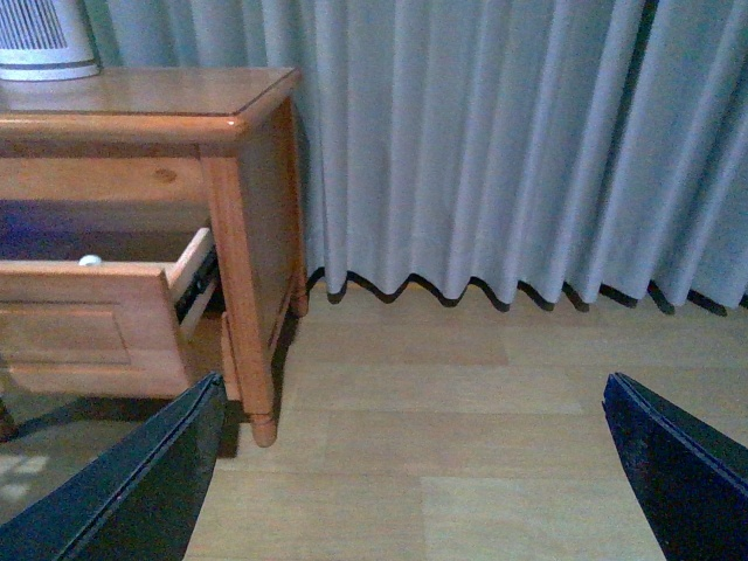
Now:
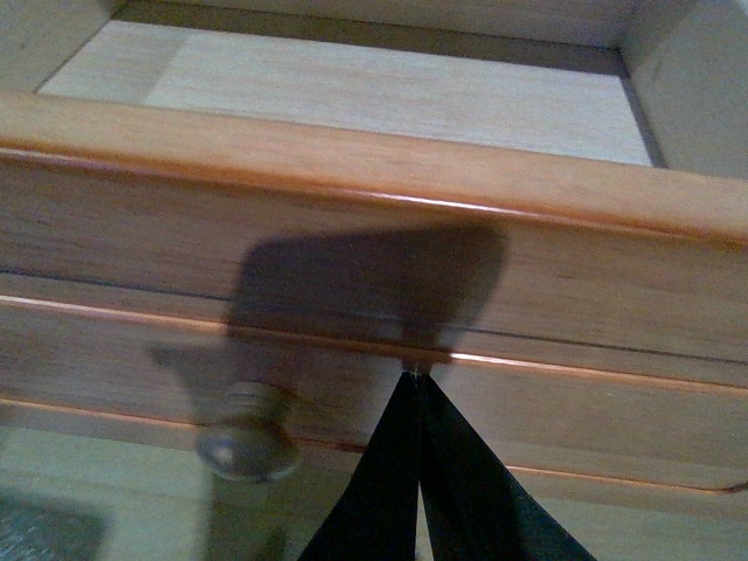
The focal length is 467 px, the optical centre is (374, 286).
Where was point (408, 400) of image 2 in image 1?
on the gripper
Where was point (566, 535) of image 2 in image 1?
on the gripper
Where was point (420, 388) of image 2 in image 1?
on the gripper
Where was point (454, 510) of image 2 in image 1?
on the gripper
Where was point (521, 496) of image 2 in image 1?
on the gripper
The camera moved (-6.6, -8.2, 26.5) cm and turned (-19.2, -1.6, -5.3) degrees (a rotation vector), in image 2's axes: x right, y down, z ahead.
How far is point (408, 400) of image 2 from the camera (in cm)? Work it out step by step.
Same point in image 1: it moves with the camera, so can't triangulate
Estimated depth ≈ 8.3 cm
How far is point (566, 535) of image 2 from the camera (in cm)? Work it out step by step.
Same point in image 1: it moves with the camera, so can't triangulate
Estimated depth ≈ 6.0 cm
